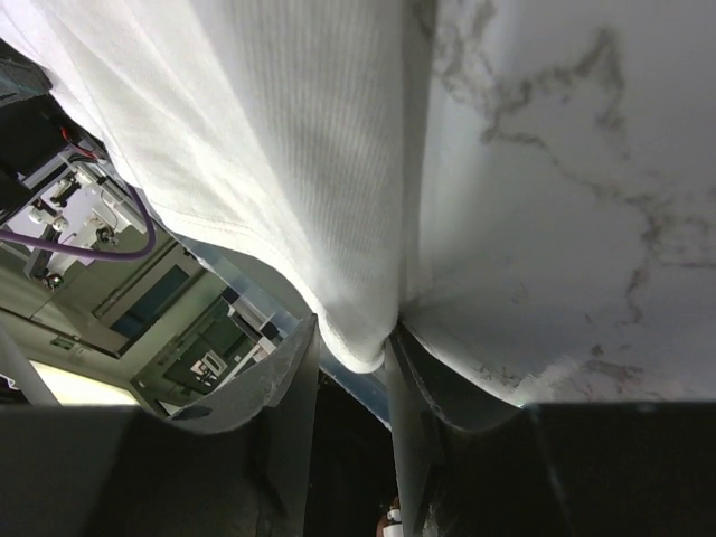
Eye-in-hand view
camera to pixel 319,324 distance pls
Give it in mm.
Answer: 144 mm
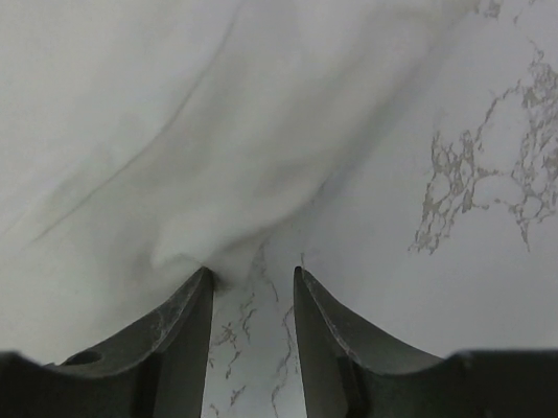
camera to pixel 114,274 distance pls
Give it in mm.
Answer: 146 mm
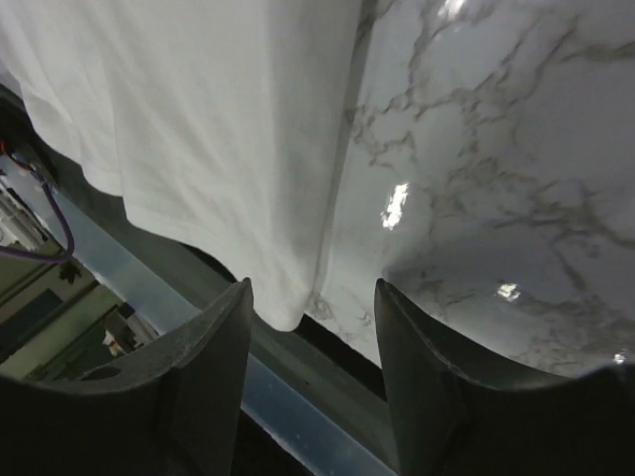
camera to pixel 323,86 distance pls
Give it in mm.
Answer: 94 mm
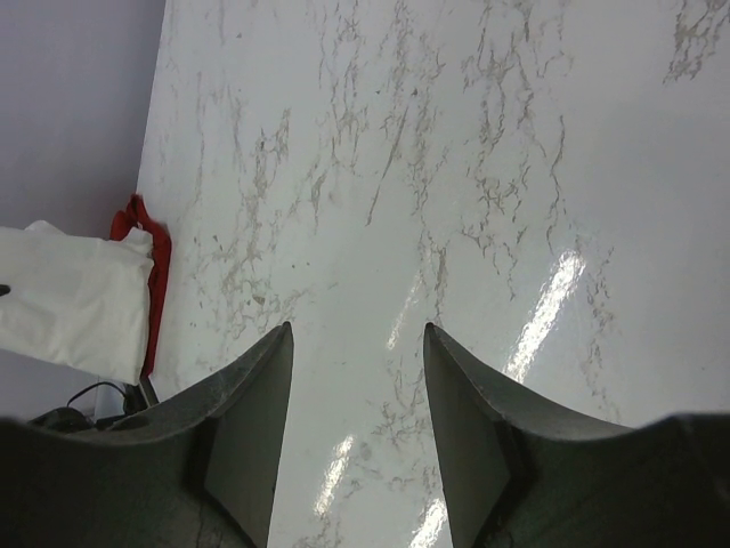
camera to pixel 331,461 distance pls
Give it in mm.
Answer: 363 mm
